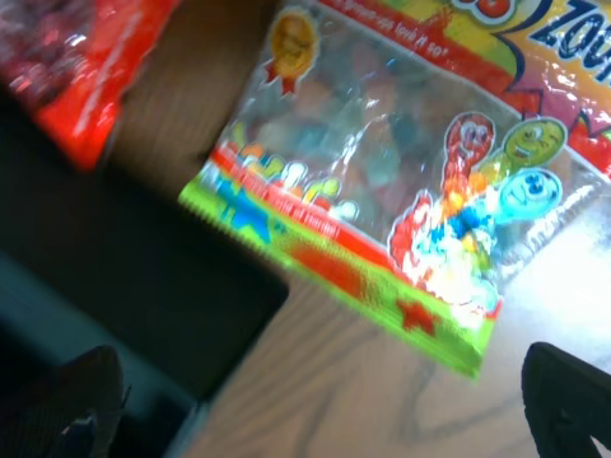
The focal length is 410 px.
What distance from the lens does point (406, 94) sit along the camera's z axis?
0.138 m

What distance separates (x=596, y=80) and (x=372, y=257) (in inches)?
3.58

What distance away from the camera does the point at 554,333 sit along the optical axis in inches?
6.76

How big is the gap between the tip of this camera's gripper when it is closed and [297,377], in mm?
146

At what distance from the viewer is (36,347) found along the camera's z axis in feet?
1.018

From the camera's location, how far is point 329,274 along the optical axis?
6.74 inches

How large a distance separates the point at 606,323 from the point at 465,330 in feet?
0.195

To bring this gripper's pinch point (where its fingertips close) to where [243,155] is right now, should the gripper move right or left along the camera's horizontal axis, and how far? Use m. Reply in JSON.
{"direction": "left", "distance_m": 0.027}

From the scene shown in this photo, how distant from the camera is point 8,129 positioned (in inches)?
7.97

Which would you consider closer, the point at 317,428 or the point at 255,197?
the point at 255,197

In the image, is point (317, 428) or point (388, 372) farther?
point (317, 428)

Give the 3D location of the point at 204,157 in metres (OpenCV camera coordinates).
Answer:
(-0.049, -0.035, 0.201)

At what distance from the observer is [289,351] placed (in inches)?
8.95

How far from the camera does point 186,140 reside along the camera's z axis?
0.658 feet

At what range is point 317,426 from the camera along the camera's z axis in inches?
9.51

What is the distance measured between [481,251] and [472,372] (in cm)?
4.8

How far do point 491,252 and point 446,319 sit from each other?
0.104ft

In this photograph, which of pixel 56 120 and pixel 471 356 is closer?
pixel 471 356

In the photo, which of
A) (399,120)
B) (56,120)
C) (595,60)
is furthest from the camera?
(56,120)

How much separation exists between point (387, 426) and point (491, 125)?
6.64 inches

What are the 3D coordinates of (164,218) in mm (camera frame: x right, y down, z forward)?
(-70, -5, 208)

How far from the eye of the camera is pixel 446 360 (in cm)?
16.0

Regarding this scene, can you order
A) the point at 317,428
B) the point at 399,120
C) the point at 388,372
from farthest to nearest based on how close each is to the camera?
the point at 317,428
the point at 388,372
the point at 399,120

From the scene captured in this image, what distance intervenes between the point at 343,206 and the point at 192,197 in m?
0.070

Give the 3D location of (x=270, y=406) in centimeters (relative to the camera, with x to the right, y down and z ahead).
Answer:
(-2.1, 10.7, 24.9)

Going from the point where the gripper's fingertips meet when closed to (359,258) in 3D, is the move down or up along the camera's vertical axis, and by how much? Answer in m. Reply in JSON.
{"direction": "up", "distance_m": 0.023}

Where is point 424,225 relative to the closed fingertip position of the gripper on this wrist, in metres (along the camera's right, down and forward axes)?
(0.042, -0.036, 0.056)
